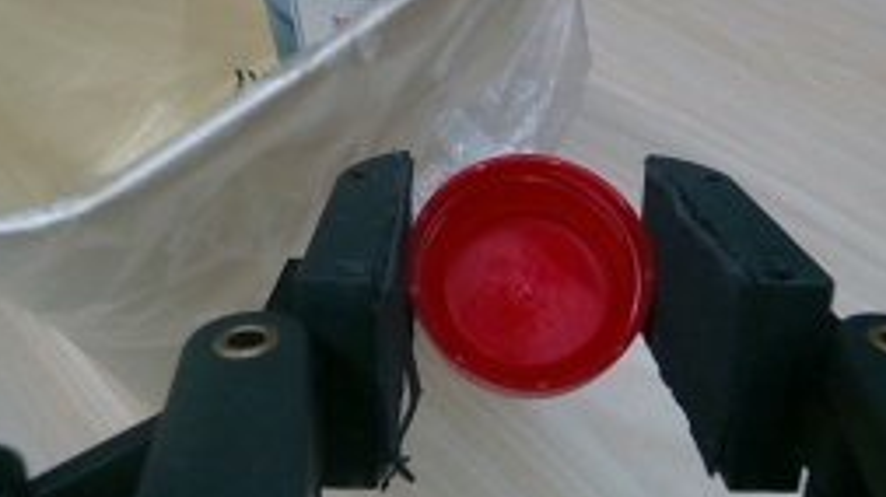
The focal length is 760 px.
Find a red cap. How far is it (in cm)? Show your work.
Pixel: (527, 271)
Edge pixels: (532, 155), (532, 393)
Size in pixels = 393 − 155 = 238 px
Real size ≈ 2.9 cm
Depth = focal length × real size ÷ size in pixels = 760 × 2.9 ÷ 238 = 9.3 cm
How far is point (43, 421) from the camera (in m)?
0.243
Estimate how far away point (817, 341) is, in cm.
7.3
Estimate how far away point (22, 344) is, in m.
0.260
